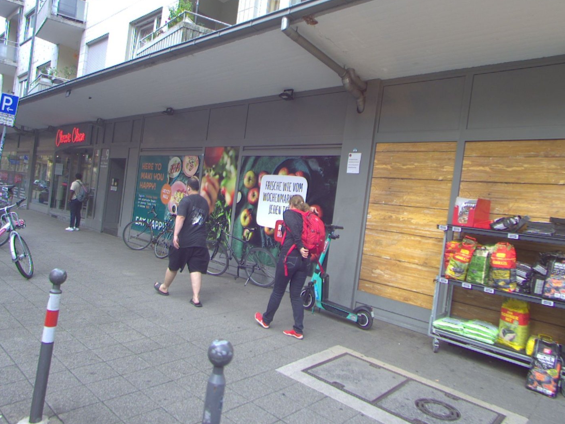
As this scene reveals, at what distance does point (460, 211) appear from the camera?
473 cm

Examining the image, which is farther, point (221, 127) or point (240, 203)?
point (221, 127)

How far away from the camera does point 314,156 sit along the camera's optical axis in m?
6.76

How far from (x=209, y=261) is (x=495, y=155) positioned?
3883 mm

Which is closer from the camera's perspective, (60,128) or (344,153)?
(344,153)

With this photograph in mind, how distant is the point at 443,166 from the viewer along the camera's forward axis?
537 centimetres

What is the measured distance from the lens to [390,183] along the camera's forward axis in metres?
5.82

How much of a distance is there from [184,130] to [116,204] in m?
4.35

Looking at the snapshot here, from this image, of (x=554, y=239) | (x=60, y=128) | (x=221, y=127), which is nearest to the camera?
(x=554, y=239)

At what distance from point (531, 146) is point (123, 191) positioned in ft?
35.3

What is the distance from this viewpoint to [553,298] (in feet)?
13.1

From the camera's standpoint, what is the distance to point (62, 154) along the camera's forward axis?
56.6 feet

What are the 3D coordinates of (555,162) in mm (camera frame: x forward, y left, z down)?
(4626, -3019, -528)

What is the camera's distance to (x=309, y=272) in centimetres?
454

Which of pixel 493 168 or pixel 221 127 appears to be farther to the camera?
pixel 221 127

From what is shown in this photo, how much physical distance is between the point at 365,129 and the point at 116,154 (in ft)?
27.1

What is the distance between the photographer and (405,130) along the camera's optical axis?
5.73 metres

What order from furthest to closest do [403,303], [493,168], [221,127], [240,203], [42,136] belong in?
[42,136] > [221,127] > [240,203] > [403,303] > [493,168]

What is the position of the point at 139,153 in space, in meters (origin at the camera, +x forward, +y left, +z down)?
(10.60, 3.90, -1.53)

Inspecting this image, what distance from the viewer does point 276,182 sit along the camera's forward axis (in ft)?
23.7

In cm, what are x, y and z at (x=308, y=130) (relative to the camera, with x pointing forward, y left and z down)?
(686, -44, -134)

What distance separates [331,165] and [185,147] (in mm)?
4147

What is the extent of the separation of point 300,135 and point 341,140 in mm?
867
